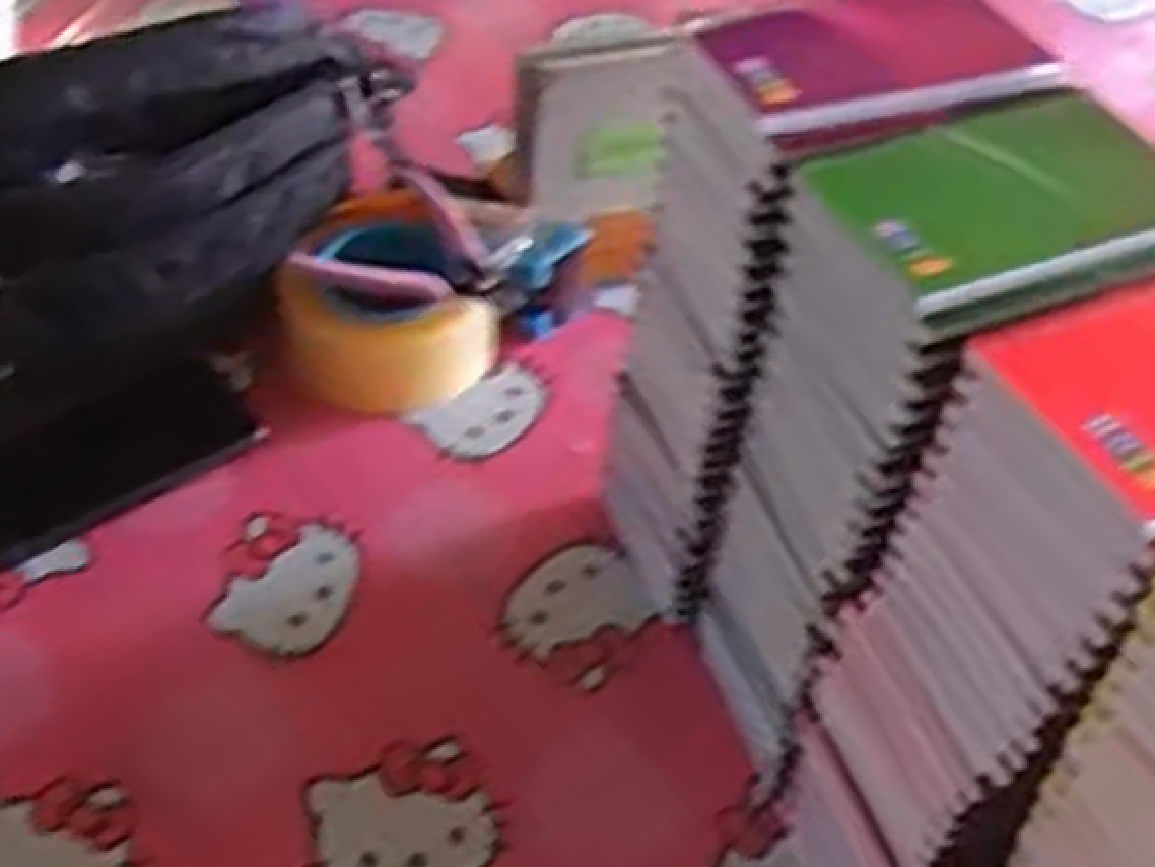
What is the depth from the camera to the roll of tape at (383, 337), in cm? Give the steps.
Edge pixels: (331, 215), (458, 397)
Actual size across the line of sight ≈ 12.5 cm
Apparent size = √((458 - 331)² + (397 - 215)²) = 222 px
Focal length ≈ 1540 px
Depth = focal length × actual size / apparent size = 1540 × 12.5 / 222 = 86.7 cm
